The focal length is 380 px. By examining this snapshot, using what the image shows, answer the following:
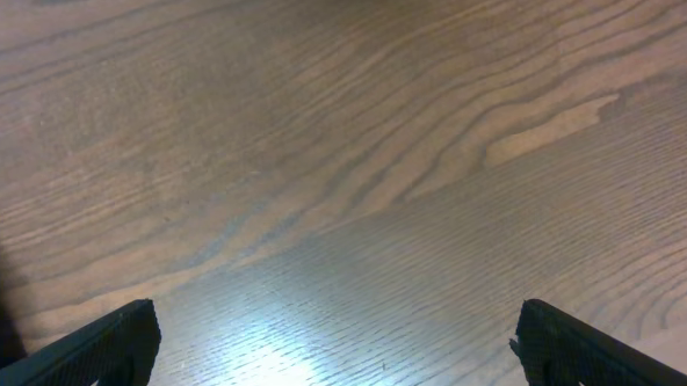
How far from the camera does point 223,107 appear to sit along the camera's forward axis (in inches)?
11.70

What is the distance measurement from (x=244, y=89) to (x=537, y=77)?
0.774 feet

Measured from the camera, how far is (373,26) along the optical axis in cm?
30.0

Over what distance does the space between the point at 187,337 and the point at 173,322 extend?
0.055 feet

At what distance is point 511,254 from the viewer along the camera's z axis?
309 mm

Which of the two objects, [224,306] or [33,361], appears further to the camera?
[224,306]

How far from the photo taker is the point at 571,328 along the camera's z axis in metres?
0.077

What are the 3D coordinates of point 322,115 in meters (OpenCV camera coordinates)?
(-0.017, -0.062, 0.300)

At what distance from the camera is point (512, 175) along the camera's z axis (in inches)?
12.09

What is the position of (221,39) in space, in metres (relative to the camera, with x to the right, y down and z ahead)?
(-0.097, -0.122, 0.296)

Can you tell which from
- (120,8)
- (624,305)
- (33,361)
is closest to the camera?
(33,361)

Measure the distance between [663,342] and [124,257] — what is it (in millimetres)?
447

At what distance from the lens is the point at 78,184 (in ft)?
0.967

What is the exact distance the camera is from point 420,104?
11.92 inches

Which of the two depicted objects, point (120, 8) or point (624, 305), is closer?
point (120, 8)

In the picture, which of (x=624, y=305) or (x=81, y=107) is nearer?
(x=81, y=107)

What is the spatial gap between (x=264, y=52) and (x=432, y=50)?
5.28 inches

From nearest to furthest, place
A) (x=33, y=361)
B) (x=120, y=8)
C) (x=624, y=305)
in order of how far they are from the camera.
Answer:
(x=33, y=361), (x=120, y=8), (x=624, y=305)

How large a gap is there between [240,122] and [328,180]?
8.4 cm

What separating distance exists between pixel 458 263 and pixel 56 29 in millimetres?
373

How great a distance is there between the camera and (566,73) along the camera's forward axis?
0.306 meters

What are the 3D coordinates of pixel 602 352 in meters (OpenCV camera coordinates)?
(0.046, 0.029, 0.068)

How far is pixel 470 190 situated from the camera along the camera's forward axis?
1.005ft
